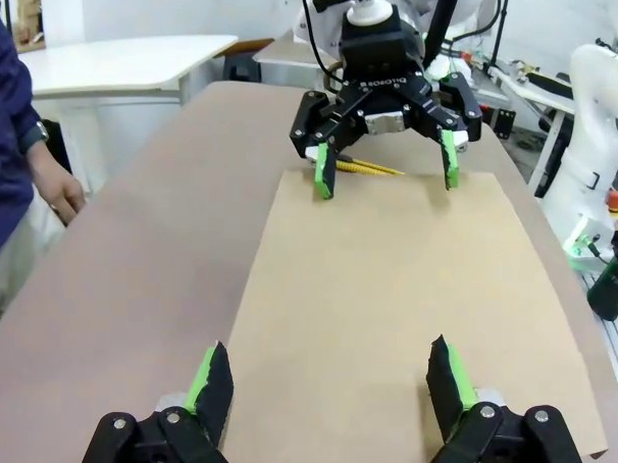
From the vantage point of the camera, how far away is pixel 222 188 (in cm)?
42.9

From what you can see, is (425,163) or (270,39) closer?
(425,163)

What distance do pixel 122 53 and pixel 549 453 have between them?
1240mm

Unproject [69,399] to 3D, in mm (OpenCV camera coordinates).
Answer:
(-179, 124, 214)

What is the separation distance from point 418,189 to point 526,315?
0.441ft

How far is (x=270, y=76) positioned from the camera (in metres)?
2.734

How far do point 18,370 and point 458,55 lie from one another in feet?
5.971

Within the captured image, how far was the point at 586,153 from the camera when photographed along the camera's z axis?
0.512m

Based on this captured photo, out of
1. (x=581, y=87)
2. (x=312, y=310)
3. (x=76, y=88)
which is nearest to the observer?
(x=312, y=310)

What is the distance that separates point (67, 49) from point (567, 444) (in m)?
1.628

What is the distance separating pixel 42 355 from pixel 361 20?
1.278 ft

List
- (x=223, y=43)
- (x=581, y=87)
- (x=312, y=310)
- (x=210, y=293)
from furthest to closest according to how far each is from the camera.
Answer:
(x=223, y=43) > (x=581, y=87) > (x=210, y=293) > (x=312, y=310)

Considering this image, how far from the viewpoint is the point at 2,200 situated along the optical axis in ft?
1.067

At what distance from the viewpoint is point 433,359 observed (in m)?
0.139

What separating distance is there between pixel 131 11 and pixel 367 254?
2.002 metres

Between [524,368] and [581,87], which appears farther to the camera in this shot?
[581,87]

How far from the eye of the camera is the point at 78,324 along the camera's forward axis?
0.265 metres

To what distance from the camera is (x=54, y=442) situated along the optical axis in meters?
0.186

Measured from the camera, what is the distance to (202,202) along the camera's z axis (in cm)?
40.6

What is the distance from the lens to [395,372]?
15.7cm

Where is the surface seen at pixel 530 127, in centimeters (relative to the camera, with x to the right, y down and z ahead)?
(192.5, -90.7, 272.4)

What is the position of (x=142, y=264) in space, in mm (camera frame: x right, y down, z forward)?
(-158, 31, 326)

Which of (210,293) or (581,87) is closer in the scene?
(210,293)
